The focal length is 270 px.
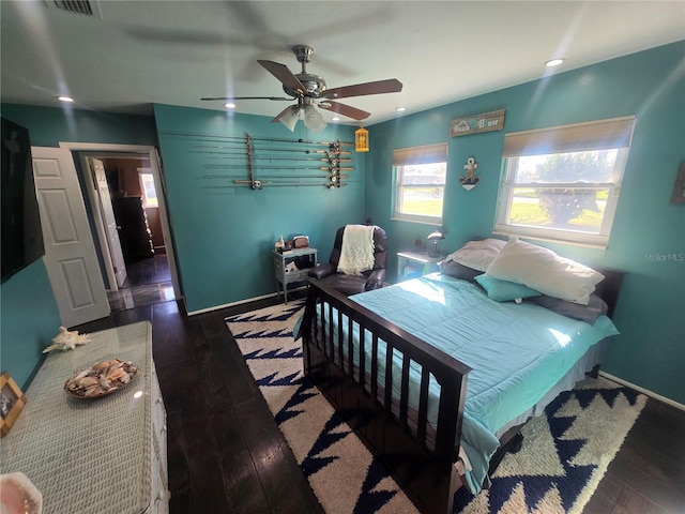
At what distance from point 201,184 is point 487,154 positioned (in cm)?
321

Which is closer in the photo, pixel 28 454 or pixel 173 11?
pixel 28 454

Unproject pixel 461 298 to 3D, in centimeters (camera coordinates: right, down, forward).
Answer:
(102, 35, 234)

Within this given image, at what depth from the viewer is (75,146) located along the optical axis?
10.1 ft

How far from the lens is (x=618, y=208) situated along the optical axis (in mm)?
2111

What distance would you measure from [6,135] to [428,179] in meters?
3.59

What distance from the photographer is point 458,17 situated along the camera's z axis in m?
1.48

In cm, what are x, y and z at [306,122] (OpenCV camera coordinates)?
(-25, -94, 193)

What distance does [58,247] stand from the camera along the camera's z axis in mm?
3109

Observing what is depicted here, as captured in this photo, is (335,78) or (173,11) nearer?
(173,11)

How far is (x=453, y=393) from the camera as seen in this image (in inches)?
43.6

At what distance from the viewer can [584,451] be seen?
5.49ft

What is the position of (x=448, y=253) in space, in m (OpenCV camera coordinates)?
(1.31, -0.05, 3.37)

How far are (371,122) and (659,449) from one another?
427 cm

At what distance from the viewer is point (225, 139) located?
130 inches

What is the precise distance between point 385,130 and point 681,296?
11.3 feet

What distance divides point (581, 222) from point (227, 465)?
3.24m

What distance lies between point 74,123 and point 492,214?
466cm

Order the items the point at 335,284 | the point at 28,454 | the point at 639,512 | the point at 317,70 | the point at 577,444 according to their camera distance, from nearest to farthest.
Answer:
the point at 28,454
the point at 639,512
the point at 577,444
the point at 317,70
the point at 335,284

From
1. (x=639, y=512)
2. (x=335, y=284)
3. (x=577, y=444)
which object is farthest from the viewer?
(x=335, y=284)

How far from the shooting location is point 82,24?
57.2 inches

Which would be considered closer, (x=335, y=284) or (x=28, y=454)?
(x=28, y=454)

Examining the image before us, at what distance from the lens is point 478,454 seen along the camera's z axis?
115 cm
